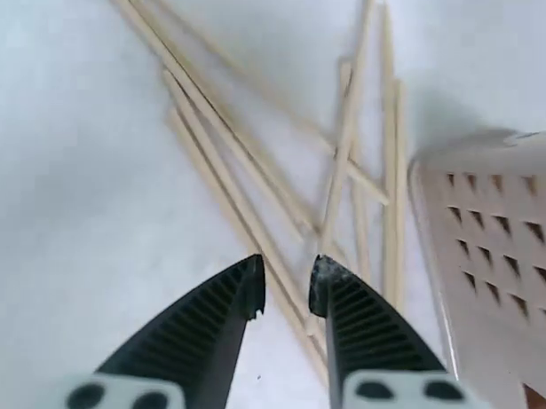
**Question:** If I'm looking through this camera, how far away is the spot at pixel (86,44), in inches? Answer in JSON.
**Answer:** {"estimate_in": 7.2}

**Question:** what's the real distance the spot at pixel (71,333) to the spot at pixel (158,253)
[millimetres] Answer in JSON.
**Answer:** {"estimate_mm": 55}

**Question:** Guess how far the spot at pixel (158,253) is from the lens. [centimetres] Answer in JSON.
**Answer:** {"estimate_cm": 19.6}

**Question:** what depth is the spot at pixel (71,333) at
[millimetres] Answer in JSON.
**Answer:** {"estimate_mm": 194}

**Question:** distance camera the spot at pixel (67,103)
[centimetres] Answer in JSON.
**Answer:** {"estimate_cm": 18.3}

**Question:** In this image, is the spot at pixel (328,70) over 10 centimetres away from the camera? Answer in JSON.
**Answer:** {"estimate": true}

